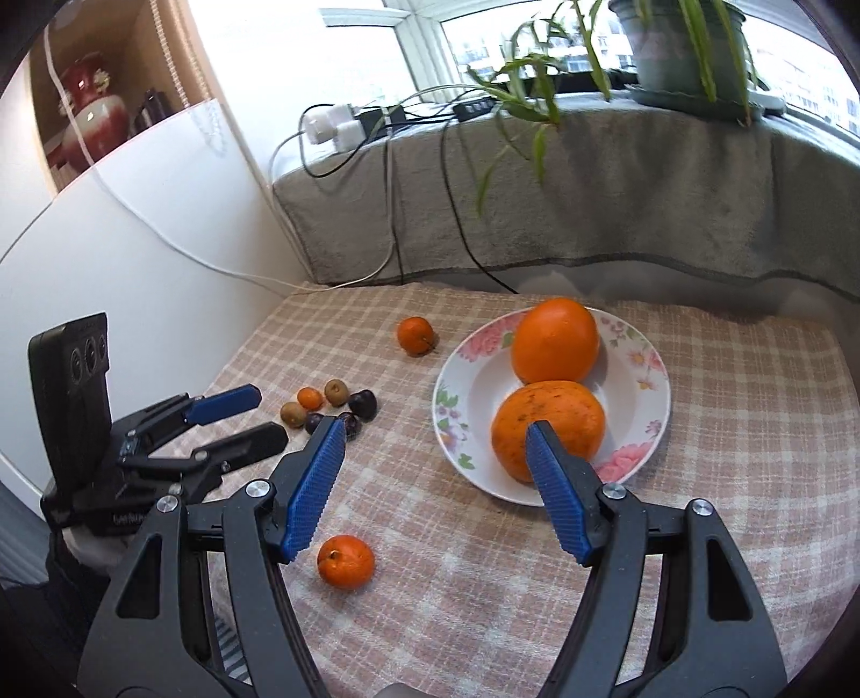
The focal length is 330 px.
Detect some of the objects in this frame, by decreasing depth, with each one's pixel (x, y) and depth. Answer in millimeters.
1. white power adapter: [349, 136], 355 mm
2. white power adapter: [320, 125], 343 mm
3. brown round fruit: [415, 335], 329 mm
4. brown round fruit: [311, 399], 328 mm
5. brown round fruit: [336, 391], 321 mm
6. dark round fruit: [313, 419], 300 mm
7. dark round fruit: [363, 404], 292 mm
8. dark round fruit: [352, 424], 287 mm
9. white floral plate: [629, 377], 221 mm
10. large orange fruit: [558, 339], 218 mm
11. brown round fruit: [345, 562], 171 mm
12. large orange fruit: [577, 417], 161 mm

